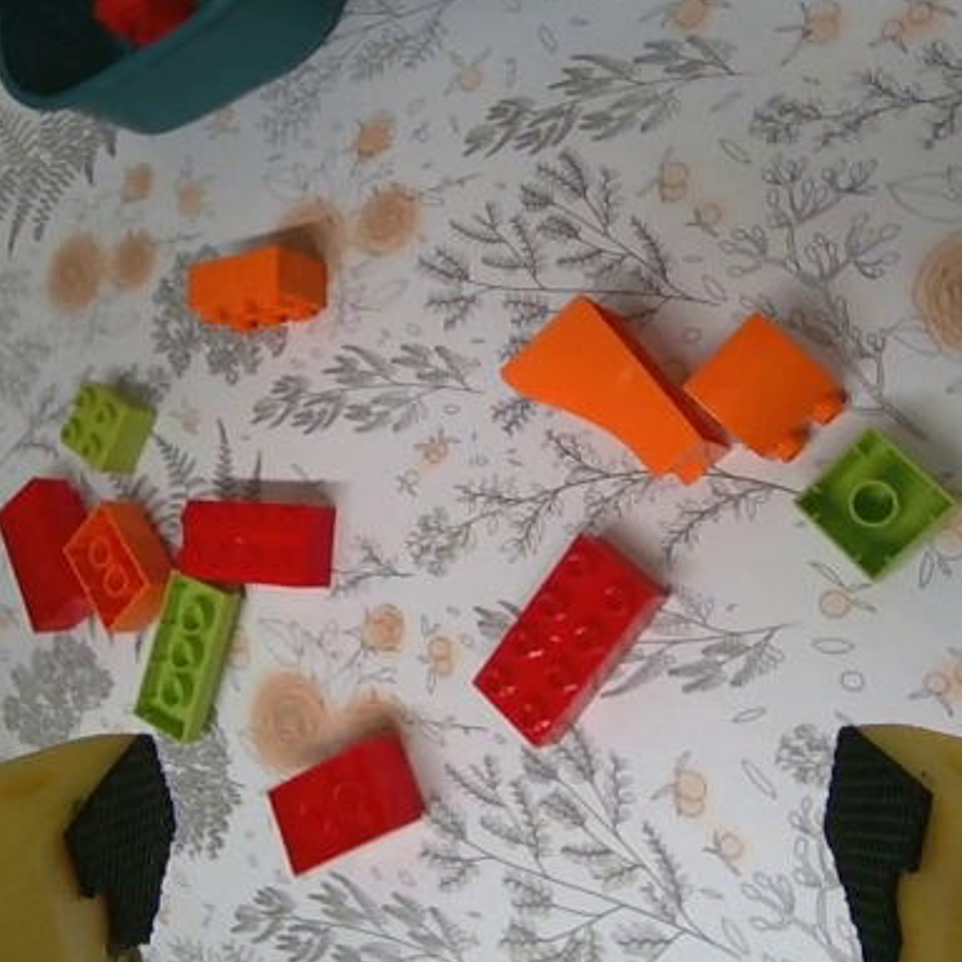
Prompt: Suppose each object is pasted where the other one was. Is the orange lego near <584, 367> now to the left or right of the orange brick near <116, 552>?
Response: left

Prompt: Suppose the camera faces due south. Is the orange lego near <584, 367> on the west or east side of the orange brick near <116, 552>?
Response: west

